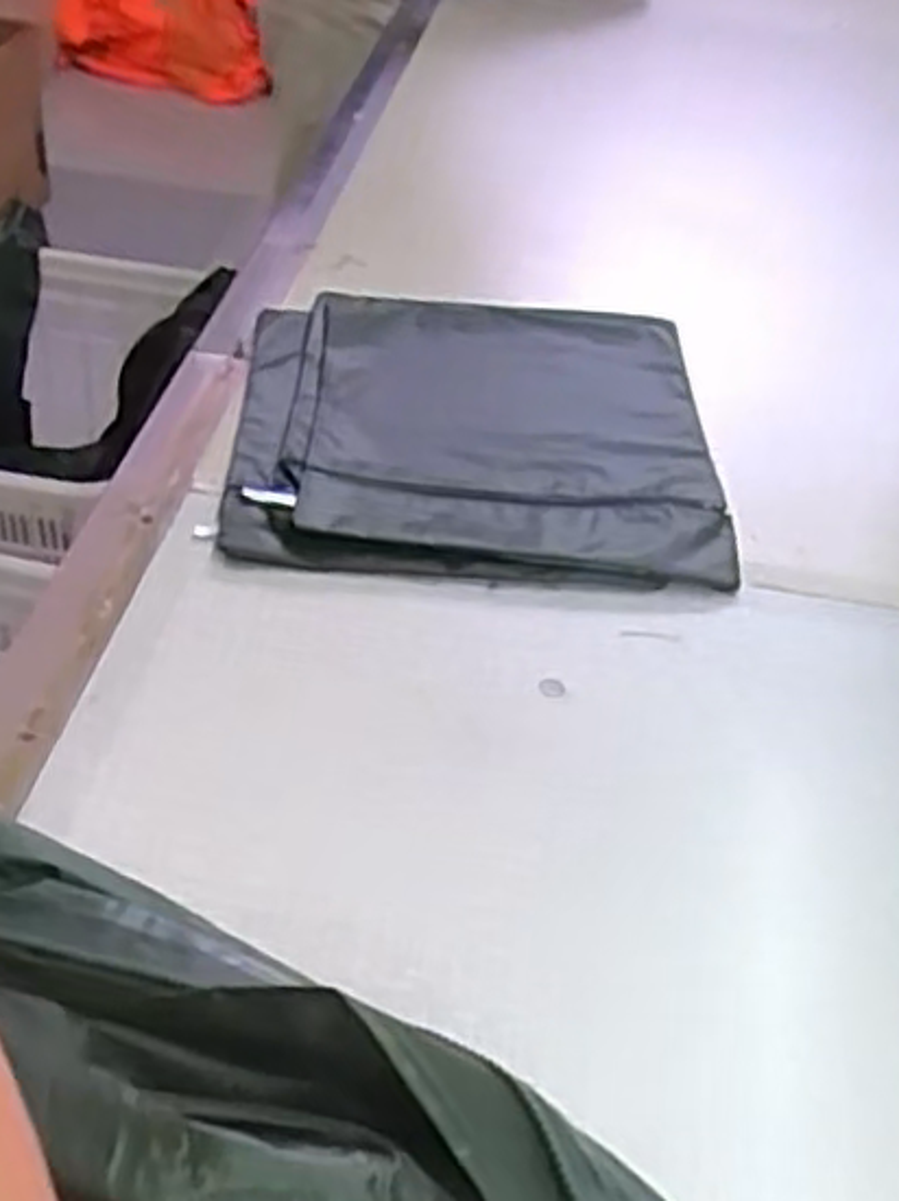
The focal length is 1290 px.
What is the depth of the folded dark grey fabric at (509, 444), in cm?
86.7
